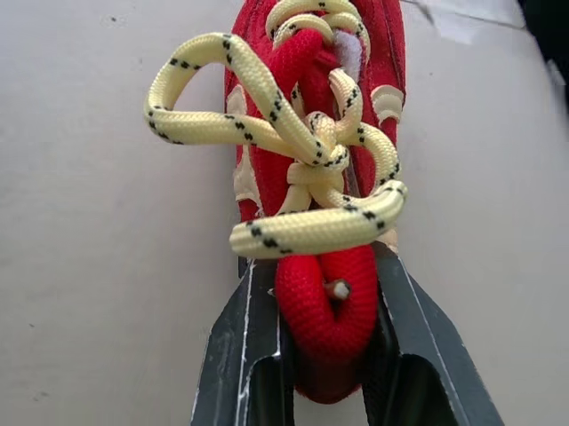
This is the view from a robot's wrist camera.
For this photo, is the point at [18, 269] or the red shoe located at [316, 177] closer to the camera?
The red shoe located at [316, 177].
